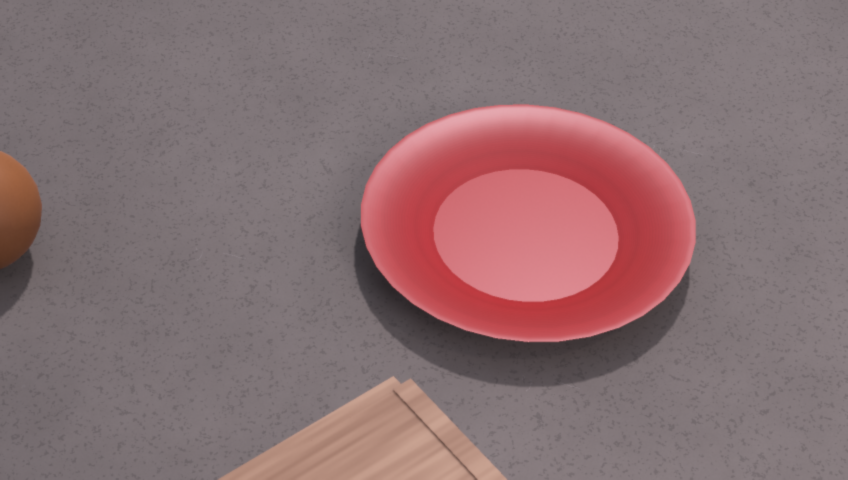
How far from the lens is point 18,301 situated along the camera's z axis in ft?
1.989

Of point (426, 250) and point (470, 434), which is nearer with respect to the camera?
point (470, 434)

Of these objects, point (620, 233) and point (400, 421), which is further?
point (620, 233)

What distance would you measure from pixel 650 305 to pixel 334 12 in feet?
0.896

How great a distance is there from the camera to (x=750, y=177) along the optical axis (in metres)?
0.670

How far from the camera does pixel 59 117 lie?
69.3cm

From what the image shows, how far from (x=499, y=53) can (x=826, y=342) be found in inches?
9.52

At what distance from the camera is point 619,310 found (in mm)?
589

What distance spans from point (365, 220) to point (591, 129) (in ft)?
0.419

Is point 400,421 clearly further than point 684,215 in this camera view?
No

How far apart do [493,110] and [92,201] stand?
200 mm

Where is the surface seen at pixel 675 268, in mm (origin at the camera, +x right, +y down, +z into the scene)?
(112, 13, 605)

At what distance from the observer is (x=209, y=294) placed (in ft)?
2.005

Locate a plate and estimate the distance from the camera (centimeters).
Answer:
(528, 223), 64.0 centimeters

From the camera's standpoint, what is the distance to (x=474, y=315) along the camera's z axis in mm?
587

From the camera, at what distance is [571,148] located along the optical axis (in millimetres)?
667

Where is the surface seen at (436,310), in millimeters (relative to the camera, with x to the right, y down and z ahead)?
(5, 30, 585)

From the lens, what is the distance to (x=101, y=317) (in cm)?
60.1
